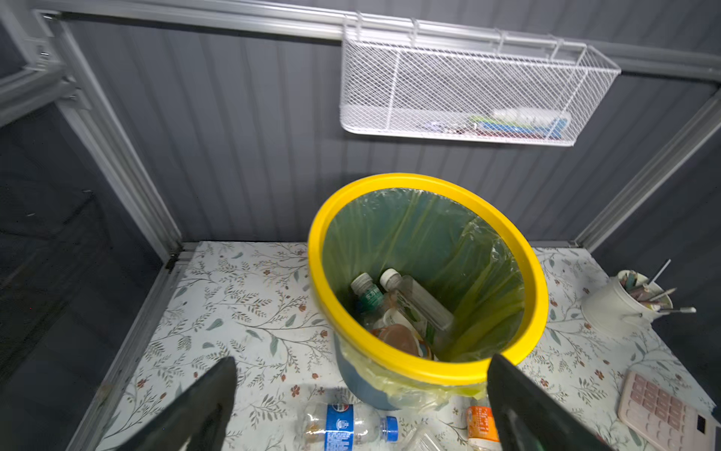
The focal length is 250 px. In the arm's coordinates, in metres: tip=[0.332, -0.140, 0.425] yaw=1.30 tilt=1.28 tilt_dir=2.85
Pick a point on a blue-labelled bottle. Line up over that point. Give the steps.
Blue-labelled bottle: pixel (343, 425)
Where the gripper would land: below the image
Offset right in the image ≈ 0.007 m
Offset up in the image ≈ 0.051 m
Image right, in the arm's axes = (cos(yaw), sin(yaw)) = (cos(1.30), sin(1.30)) = (0.267, 0.964)
Image up, in the arm's axes = (-sin(yaw), cos(yaw)) = (-0.964, 0.267)
Move = offset right × image right + offset up × image up = 0.007 × (0.267, 0.964) + 0.051 × (-0.964, 0.267) = (-0.047, 0.020) m
Goal = tip + move = (0.332, -0.140) + (-0.047, 0.020) = (0.285, -0.120) m
Length of the move = √((-0.047)² + 0.020²) = 0.051 m
Lined up before moving (within 0.02 m)? 0.051 ≥ 0.02, so no
